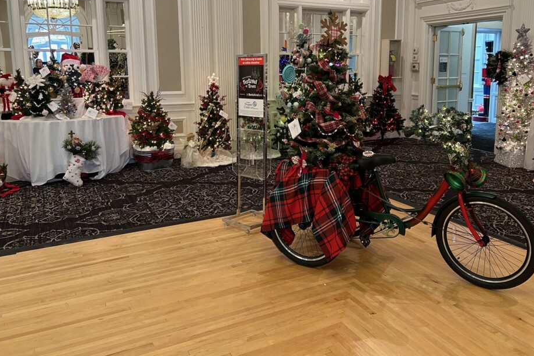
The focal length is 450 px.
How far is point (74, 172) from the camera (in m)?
5.547
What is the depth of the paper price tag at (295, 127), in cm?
333.4
